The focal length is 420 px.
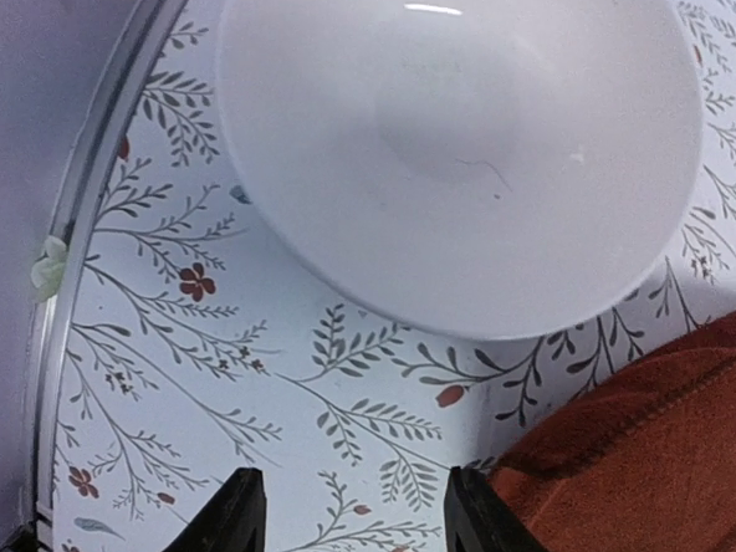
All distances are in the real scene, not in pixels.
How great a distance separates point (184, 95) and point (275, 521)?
177 millimetres

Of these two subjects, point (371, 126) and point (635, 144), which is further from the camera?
point (371, 126)

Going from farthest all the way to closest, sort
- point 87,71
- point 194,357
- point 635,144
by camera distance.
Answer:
point 87,71 > point 194,357 > point 635,144

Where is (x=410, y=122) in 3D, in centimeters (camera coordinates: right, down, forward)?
(1.4, -5.0, 13.2)

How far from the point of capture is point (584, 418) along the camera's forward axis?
0.139 meters

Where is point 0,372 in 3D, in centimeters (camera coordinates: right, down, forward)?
(-20.8, 5.5, 17.3)

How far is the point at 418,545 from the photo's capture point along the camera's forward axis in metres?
0.156

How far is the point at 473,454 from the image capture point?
15.2 cm

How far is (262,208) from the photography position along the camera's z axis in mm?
80

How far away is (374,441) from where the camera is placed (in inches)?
5.99

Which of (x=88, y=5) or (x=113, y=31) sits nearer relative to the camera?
(x=88, y=5)

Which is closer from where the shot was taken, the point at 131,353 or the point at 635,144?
the point at 635,144

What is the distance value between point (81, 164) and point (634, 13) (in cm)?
24.6

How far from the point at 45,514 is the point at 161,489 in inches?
4.80

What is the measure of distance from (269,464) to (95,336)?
0.293 ft

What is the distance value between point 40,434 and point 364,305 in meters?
0.220

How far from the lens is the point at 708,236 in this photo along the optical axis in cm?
14.4

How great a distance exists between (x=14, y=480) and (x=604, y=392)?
35.1cm

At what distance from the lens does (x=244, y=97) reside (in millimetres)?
81

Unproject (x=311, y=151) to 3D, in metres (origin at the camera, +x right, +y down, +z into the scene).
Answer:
(-0.013, -0.029, 0.096)

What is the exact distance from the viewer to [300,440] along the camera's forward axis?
15.2cm

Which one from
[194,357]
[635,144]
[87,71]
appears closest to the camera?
[635,144]

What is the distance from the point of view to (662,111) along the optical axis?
0.084 metres
